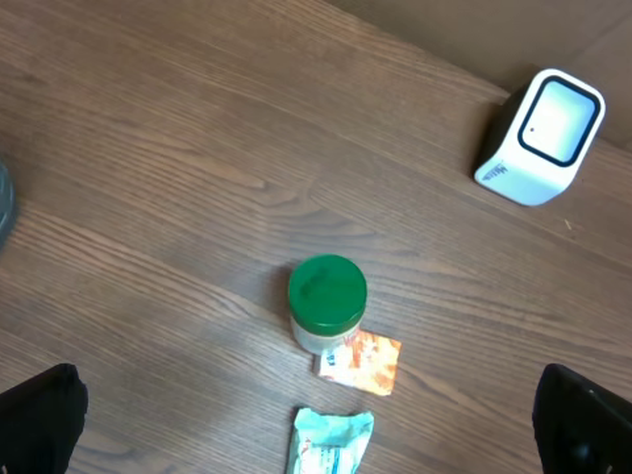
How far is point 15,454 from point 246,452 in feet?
1.18

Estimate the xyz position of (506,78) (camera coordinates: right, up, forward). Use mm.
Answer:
(239, 200, 551)

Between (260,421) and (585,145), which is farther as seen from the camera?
(585,145)

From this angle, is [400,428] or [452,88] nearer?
[400,428]

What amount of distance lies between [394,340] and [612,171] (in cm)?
38.9

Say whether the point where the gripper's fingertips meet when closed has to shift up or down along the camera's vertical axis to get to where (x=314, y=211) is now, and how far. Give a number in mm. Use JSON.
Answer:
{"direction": "up", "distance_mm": 61}

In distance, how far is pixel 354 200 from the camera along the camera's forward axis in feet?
1.57

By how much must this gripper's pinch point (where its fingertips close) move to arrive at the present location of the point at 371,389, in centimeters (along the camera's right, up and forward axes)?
(5.9, -11.0, 31.2)

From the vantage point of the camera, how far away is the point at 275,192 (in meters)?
0.46

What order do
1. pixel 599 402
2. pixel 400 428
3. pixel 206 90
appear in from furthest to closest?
pixel 206 90
pixel 400 428
pixel 599 402

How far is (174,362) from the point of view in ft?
1.29

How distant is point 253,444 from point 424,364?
0.19 metres

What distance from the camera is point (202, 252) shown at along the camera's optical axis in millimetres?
425

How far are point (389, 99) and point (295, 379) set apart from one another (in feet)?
1.11

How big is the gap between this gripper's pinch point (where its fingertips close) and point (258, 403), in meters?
0.34

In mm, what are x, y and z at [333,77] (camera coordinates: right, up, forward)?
(20, 190, 509)

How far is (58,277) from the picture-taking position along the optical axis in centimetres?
38.8

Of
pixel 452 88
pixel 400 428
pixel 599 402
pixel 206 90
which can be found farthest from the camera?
pixel 452 88

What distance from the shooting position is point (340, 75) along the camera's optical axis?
1.679 feet

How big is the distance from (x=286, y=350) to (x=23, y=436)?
0.36 metres

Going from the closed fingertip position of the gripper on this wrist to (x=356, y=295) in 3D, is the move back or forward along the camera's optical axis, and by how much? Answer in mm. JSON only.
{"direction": "forward", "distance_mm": 258}

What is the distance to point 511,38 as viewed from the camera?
1.643 ft

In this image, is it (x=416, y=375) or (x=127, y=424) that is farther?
(x=416, y=375)

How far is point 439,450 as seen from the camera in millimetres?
434

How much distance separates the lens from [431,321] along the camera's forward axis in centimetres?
46.4

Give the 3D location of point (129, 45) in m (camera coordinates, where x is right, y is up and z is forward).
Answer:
(-0.206, 0.212, 0.459)

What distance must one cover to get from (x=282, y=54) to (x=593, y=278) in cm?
45.5
